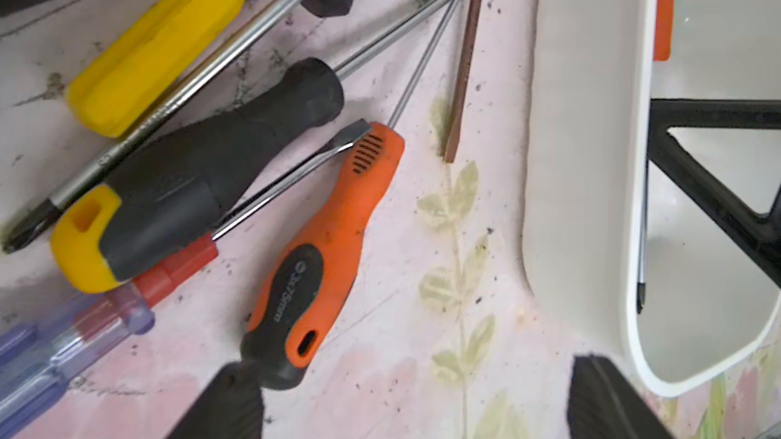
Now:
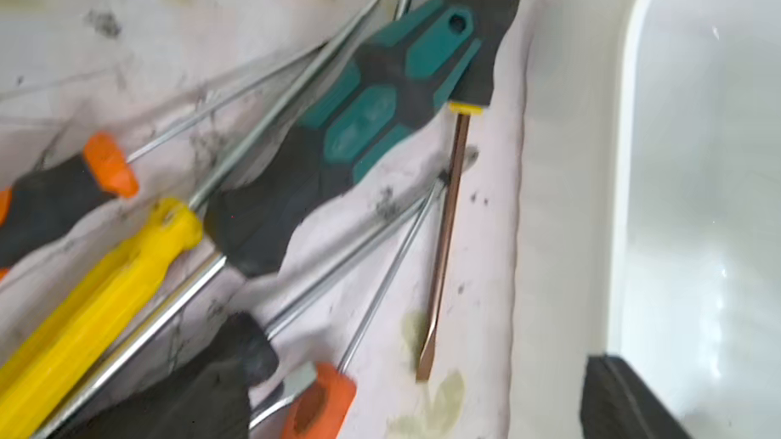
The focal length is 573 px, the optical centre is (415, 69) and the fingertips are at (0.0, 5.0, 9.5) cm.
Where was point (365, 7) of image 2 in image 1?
out of view
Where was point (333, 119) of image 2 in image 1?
out of view
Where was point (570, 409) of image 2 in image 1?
[598, 179]
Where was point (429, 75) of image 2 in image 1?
out of view
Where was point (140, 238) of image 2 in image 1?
out of view
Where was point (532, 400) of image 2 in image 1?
[550, 183]
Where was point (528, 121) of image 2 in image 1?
out of view
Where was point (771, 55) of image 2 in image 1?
out of view
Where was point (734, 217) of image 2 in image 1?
[691, 60]
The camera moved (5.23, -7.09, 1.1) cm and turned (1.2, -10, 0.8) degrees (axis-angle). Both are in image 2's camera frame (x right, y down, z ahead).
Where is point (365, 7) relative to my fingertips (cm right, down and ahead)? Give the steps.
Same point in image 1: out of view, so can't triangulate
Estimated depth ≈ 20.8 cm
Right of the camera ≈ -1.8 cm
Down from the camera ≈ -2.1 cm
Offset = (right, down, depth) − fingertips = (-1.8, -2.1, 20.8) − (0.0, 5.0, 9.5) = (-1.8, -7.1, 11.3) cm
Between the fingers? no
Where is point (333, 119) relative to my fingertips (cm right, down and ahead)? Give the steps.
Same point in image 1: out of view, so can't triangulate
Estimated depth ≈ 17.3 cm
Right of the camera = (x − centre x) × depth ÷ focal length = (333 − 415) × 17.3 ÷ 573 = -2.5 cm
Down from the camera = (y − centre y) × depth ÷ focal length = (119 − 69) × 17.3 ÷ 573 = 1.5 cm
Offset = (right, down, depth) − fingertips = (-2.5, 1.5, 17.3) − (0.0, 5.0, 9.5) = (-2.5, -3.5, 7.8) cm
Between the fingers? no
